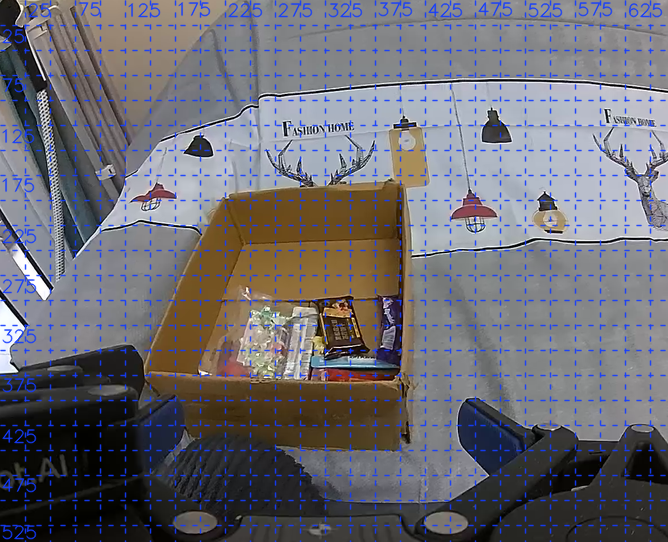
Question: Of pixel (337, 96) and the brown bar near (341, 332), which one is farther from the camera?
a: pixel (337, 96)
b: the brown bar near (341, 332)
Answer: a

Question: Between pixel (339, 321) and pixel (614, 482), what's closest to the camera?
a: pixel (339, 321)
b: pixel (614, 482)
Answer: b

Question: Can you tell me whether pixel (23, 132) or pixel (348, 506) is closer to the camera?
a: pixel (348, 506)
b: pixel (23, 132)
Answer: a

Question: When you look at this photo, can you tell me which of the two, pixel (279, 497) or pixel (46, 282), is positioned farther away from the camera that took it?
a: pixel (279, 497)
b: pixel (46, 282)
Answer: b

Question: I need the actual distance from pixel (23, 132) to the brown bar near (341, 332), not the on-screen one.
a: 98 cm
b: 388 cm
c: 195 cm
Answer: a

